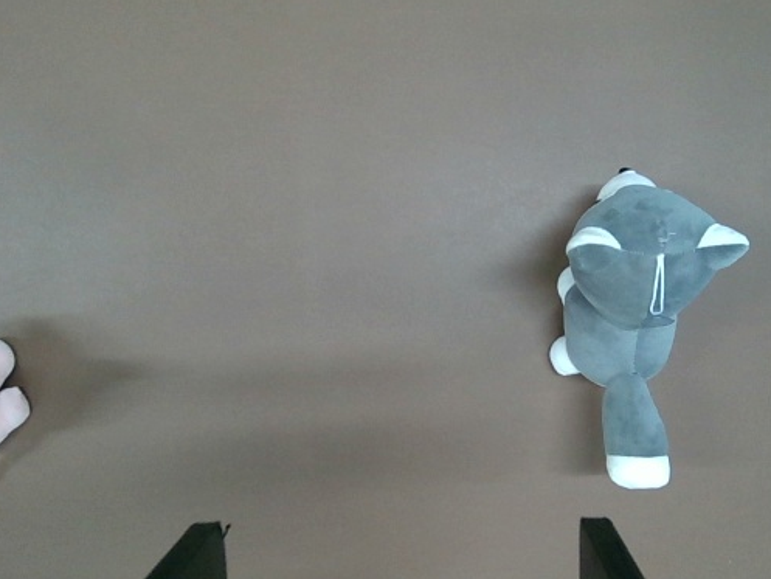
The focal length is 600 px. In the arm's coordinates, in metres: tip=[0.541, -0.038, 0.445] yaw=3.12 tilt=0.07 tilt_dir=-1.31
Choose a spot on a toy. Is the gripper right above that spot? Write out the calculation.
Toy: pixel (644, 252)
Where the gripper would land: (436, 346)
Offset right in the picture ≈ 0.162 m
Offset up in the picture ≈ 0.088 m
Picture right, in the arm's axes = (cos(yaw), sin(yaw)) = (cos(3.12), sin(3.12)) = (-1.000, 0.022)
Picture up, in the arm's axes = (-sin(yaw), cos(yaw)) = (-0.022, -1.000)
Move = offset right × picture right + offset up × picture up = 0.162 × (-1.000, 0.022) + 0.088 × (-0.022, -1.000) = (-0.164, -0.084) m
New position = tip + move = (0.541, -0.038) + (-0.164, -0.084) = (0.377, -0.122) m
Distance to move = √((-0.164)² + (-0.084)²) = 0.184 m
Lined up (within 0.02 m)? 0.184 ≥ 0.02, so no
